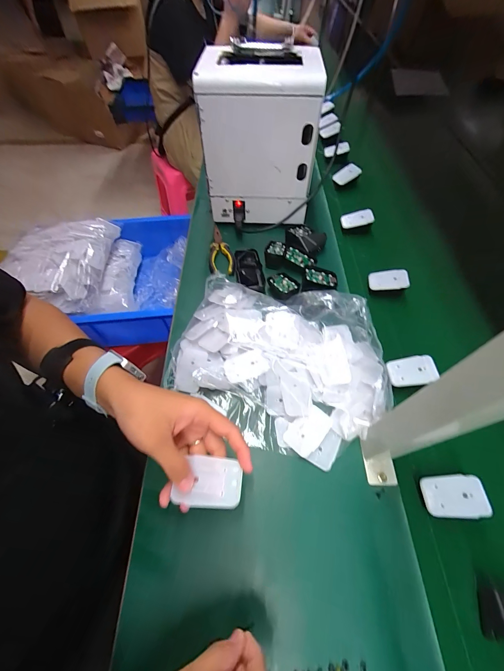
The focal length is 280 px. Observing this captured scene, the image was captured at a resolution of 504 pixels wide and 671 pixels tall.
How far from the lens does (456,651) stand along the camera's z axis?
29.3 centimetres

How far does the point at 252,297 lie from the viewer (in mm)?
533

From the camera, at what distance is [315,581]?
13.03 inches

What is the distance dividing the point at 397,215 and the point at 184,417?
120.0cm

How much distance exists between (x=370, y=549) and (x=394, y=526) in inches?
1.64

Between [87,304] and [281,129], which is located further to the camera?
[87,304]

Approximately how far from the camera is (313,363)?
16.04 inches

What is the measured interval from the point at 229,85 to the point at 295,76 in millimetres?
106

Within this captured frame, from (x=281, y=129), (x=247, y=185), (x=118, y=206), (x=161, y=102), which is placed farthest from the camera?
(x=118, y=206)

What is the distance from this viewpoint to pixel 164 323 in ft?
2.363

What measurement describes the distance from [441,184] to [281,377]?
3.454 feet

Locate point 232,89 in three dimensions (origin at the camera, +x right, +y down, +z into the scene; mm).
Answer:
(-31, -393, 444)

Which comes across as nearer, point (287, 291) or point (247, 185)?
point (287, 291)

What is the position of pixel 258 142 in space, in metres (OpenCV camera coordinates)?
(0.011, -0.354, 0.507)

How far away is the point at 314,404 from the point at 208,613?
0.908 feet

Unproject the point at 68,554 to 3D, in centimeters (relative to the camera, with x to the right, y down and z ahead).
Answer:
(-25.6, 30.6, 38.7)

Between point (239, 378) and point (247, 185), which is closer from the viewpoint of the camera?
point (239, 378)

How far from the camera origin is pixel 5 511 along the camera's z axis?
1.308ft

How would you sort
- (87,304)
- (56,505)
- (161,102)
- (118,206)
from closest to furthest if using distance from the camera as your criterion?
1. (56,505)
2. (87,304)
3. (161,102)
4. (118,206)

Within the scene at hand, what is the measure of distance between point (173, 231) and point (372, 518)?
871 millimetres

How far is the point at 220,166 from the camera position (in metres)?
0.553

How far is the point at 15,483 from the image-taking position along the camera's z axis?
1.377 ft

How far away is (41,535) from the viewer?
0.394 metres
